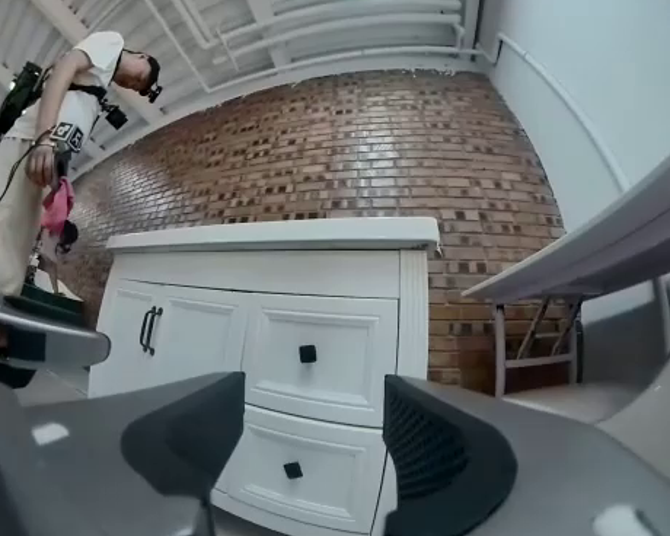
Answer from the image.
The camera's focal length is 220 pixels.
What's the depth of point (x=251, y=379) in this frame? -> Roughly 375 mm
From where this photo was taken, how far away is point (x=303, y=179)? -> Roughly 1091 mm
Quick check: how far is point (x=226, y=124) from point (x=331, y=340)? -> Roughly 1874 mm
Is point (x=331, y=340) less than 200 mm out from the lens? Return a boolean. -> False
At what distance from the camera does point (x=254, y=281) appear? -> Roughly 437 mm
